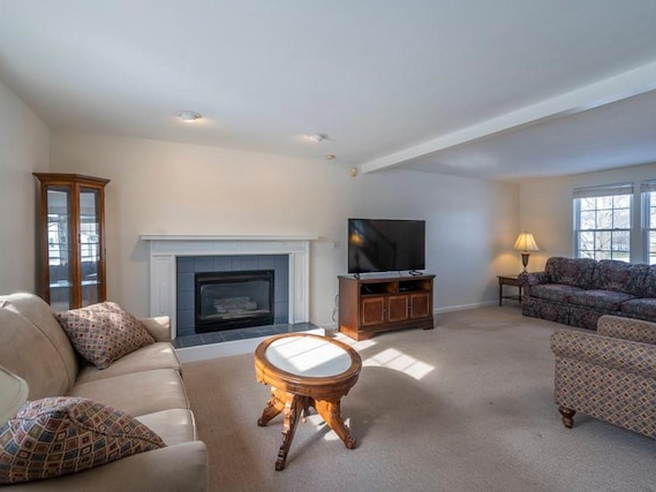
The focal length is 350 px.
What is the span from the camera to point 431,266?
5651mm

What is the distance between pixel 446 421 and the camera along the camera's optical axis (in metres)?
2.40

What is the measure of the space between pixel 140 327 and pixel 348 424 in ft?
5.30

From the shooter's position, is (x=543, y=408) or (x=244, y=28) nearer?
(x=244, y=28)

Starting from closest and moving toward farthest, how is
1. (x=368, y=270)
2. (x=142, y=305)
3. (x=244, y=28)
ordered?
(x=244, y=28) → (x=142, y=305) → (x=368, y=270)

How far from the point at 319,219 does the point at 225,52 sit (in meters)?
2.88

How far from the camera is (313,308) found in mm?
4737

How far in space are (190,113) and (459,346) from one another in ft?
12.0

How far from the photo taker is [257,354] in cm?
236

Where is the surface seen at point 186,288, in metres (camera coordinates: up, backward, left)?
(-0.49, -4.04, 1.62)

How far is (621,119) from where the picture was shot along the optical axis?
118 inches

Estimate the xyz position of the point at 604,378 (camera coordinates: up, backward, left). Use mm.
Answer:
(-820, -2124, -1712)

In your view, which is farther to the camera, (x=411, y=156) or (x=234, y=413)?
(x=411, y=156)

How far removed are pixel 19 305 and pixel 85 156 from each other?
2290 mm

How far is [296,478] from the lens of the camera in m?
1.85

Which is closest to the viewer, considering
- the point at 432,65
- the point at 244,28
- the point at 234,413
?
the point at 244,28

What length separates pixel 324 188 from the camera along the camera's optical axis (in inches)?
188

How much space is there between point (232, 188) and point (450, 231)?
11.8 ft

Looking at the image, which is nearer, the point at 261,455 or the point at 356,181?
the point at 261,455

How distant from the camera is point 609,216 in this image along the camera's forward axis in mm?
5333

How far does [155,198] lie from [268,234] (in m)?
1.32

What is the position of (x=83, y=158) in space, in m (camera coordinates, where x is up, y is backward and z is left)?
(0.89, -3.61, 2.47)

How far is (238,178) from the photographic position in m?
4.27
